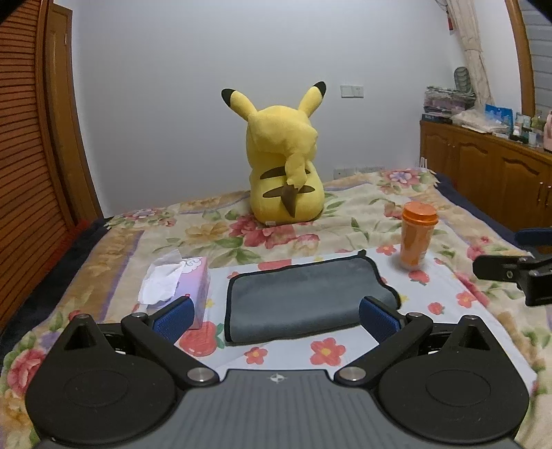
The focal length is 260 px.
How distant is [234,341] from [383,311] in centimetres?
31.4

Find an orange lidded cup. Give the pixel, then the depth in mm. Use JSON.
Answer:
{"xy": [416, 238], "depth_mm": 464}

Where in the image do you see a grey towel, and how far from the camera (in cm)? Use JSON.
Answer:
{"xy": [304, 297], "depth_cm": 45.0}

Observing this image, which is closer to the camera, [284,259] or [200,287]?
[200,287]

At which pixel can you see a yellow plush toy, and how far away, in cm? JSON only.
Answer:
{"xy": [286, 162], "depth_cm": 68.9}

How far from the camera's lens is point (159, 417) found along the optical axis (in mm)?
41

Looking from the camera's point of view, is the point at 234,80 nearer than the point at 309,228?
No

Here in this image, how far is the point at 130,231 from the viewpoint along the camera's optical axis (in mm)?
791

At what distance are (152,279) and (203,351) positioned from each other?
0.162 m

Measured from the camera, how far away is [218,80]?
4.582ft

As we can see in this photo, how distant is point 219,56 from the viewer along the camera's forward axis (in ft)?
4.313

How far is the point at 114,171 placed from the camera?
156.0 centimetres

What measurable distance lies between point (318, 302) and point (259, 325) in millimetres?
112

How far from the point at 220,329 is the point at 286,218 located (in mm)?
423

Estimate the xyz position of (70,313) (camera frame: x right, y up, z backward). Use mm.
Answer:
(-483, -171, -428)

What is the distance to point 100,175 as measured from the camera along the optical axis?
60.93 inches

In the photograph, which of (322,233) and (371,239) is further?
(322,233)

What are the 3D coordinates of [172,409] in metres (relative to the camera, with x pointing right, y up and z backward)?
(-0.024, -0.039, -0.045)

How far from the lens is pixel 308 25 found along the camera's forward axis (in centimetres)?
126.6

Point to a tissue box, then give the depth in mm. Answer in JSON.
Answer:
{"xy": [179, 287], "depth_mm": 427}

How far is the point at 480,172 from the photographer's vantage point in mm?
1159

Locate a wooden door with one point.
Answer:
(31,166)
